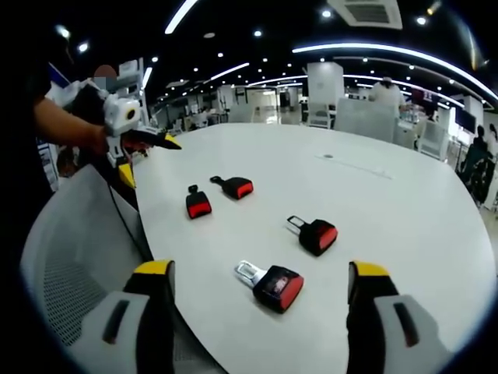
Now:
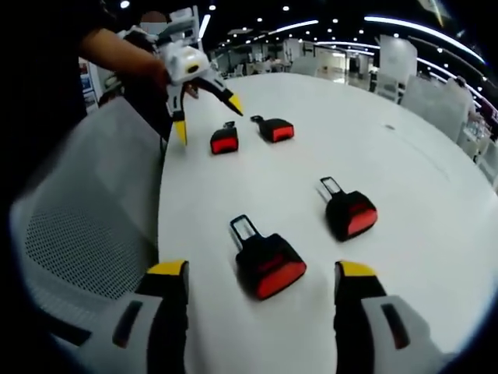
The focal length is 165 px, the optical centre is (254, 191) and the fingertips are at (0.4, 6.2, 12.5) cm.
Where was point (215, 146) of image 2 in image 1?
[192, 211]
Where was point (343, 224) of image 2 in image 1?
[315, 243]
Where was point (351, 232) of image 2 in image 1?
[322, 248]
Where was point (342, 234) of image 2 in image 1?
[317, 251]
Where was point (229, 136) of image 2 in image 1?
[201, 201]
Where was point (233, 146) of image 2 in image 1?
[207, 208]
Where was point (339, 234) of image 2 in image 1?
[315, 252]
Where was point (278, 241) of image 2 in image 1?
[277, 269]
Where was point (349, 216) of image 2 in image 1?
[318, 237]
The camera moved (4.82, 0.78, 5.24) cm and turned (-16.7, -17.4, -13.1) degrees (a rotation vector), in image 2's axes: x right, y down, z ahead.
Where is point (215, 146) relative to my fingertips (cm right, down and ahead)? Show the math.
Same point in image 1: (192, 211)
Lens distortion: too large to triangulate
Depth by eye ~ 28.4 cm
Right of the camera ~ -6.9 cm
Down from the camera ~ -8.1 cm
Offset = (right, down, depth) - fingertips = (-6.9, -8.1, 28.4) - (0.4, 6.2, 12.5) = (-7.3, -14.3, 15.9) cm
Would the fingertips close on that exact spot? no
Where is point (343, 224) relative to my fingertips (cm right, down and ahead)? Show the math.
Same point in image 1: (315, 243)
Lens distortion: too large to triangulate
Depth by eye ~ 14.3 cm
Right of the camera ~ 8.8 cm
Down from the camera ~ 3.2 cm
Offset = (right, down, depth) - fingertips = (8.8, 3.2, 14.3) - (0.4, 6.2, 12.5) = (8.4, -3.0, 1.8) cm
Would the fingertips close on that exact spot? no
